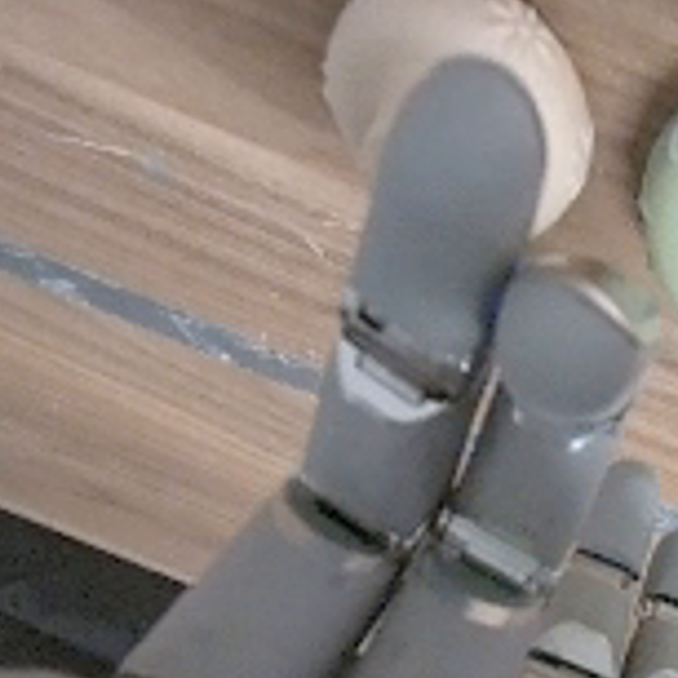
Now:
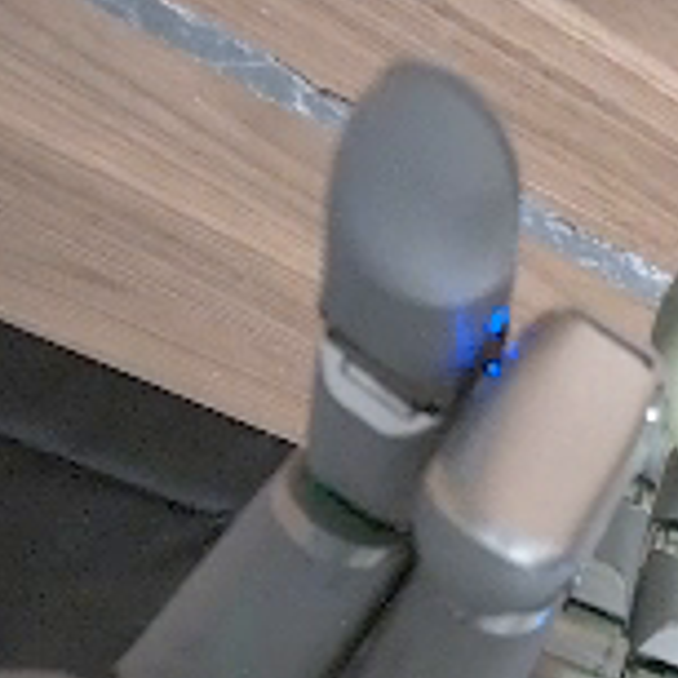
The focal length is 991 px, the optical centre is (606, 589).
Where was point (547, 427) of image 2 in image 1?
moved
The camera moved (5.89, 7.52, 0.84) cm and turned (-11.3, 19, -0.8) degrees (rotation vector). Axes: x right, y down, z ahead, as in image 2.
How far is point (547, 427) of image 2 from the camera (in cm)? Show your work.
Same point in image 1: it moved, so can't triangulate
Estimated depth: about 8.9 cm
